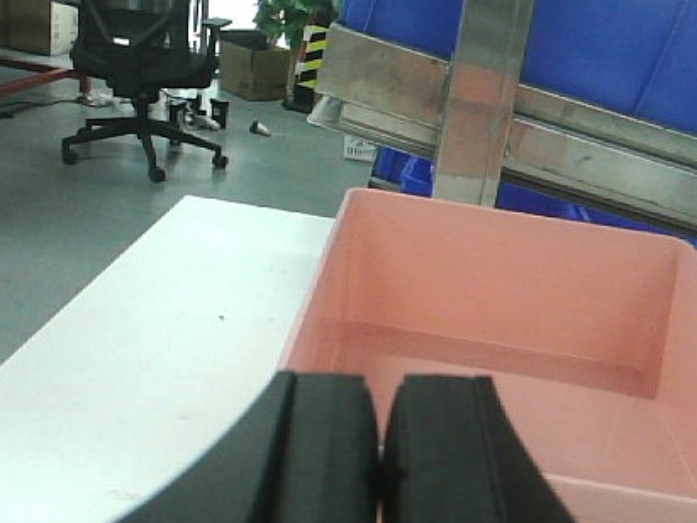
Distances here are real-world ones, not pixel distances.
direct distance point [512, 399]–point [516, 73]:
0.332 metres
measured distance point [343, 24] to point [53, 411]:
0.485 metres
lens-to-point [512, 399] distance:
0.517 metres
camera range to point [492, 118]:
0.751 metres
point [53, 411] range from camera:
0.447 metres
